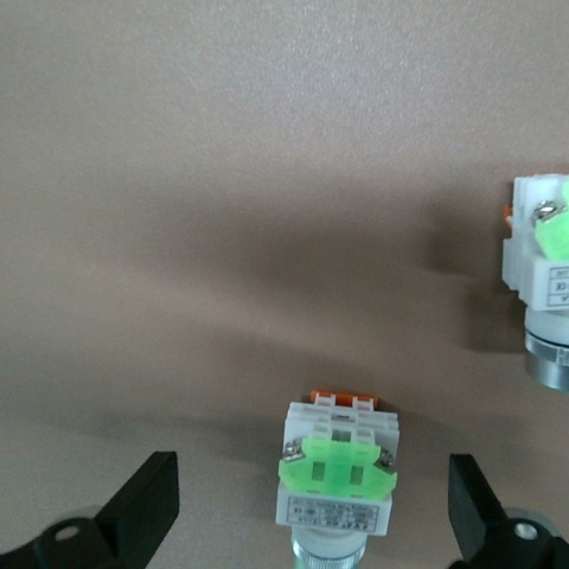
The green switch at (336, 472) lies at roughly fourteen centimetres from the camera.
